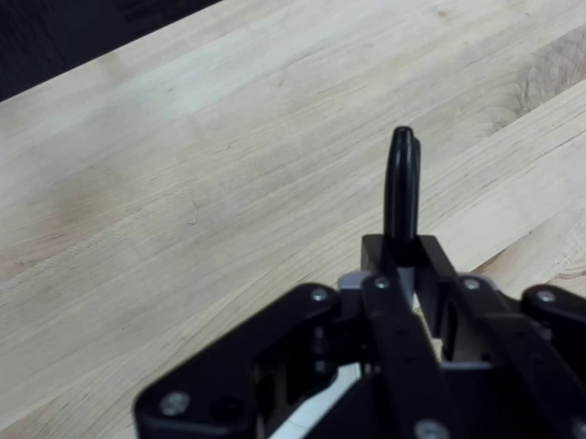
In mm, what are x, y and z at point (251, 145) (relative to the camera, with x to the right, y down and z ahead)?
(-30, -55, 337)

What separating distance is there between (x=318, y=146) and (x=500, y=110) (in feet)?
0.52

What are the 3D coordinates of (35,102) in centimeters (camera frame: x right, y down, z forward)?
(-17.8, -8.1, 32.3)

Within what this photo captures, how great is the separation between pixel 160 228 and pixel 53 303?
85 mm

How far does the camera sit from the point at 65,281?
31.4cm

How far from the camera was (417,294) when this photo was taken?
169 millimetres

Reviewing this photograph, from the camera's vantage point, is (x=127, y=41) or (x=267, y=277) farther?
(x=127, y=41)

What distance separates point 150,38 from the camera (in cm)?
33.6

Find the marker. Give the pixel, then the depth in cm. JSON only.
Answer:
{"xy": [403, 183], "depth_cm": 15.7}

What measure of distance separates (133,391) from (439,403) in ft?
0.94

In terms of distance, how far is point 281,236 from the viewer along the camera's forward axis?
1.093 feet

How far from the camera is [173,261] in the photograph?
32.3 centimetres

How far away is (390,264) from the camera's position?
0.468 ft

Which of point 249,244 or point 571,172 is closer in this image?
point 249,244

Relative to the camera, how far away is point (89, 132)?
1.066 ft

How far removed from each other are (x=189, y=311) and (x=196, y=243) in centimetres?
4.8

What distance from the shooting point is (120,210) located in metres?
0.32

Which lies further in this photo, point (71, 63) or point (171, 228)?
point (71, 63)
